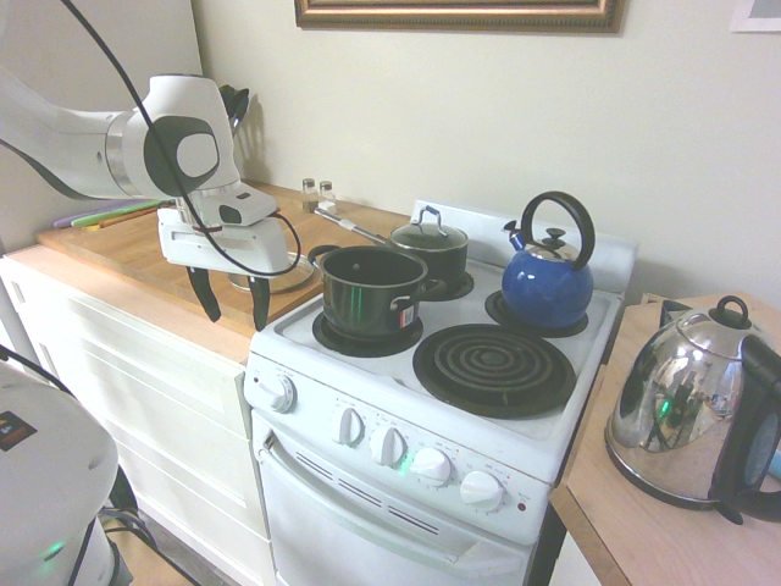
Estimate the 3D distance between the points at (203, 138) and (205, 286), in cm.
25.2
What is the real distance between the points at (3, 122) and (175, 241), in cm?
26.1
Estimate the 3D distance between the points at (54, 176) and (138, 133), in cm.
11.5
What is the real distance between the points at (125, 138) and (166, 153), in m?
0.04
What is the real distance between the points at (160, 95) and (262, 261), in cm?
22.1
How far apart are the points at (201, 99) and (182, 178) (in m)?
0.11
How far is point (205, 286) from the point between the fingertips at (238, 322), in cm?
7.3
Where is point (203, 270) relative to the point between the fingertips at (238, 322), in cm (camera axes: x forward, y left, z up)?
-2.8, 4.3, 7.8
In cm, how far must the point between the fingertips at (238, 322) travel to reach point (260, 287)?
9.4
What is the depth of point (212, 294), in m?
0.73
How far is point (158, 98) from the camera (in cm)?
52.3
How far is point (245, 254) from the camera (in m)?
0.64
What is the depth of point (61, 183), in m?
0.52
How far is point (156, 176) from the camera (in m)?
0.50
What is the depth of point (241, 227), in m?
0.61
